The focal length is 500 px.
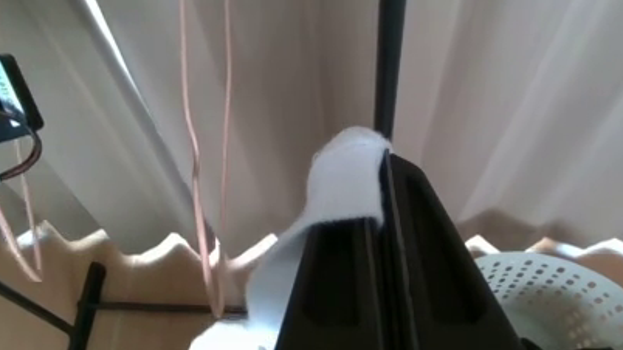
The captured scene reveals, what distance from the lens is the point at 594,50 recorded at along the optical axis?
0.725 m

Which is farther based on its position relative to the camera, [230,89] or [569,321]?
[569,321]

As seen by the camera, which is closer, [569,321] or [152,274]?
[569,321]

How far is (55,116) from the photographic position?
0.964 meters

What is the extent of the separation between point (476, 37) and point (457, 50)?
43mm

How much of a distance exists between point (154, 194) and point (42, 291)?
0.516 meters

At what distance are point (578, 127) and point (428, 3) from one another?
39.2cm

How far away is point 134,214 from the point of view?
1.324 meters

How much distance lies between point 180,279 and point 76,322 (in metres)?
0.288

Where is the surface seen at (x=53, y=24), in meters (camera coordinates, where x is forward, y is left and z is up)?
(0.772, 0.384, 0.225)

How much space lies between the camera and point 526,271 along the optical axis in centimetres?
114.6

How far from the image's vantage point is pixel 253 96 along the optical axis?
2.844ft

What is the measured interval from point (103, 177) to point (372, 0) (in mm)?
775

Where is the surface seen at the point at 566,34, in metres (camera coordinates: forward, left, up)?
(0.701, -0.363, 0.200)

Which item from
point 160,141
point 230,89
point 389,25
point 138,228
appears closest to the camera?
point 389,25

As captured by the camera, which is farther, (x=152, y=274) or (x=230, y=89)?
(x=152, y=274)

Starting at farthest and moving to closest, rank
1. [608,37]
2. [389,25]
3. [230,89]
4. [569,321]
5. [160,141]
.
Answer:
[569,321] → [160,141] → [230,89] → [608,37] → [389,25]

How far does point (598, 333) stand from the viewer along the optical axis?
109.9 centimetres

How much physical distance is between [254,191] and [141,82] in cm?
43.1

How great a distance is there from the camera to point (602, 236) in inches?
50.36

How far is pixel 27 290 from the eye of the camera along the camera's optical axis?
1.459m

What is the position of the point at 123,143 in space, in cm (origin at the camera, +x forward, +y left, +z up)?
(106.8, 39.0, 6.6)

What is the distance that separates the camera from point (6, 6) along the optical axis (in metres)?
0.751
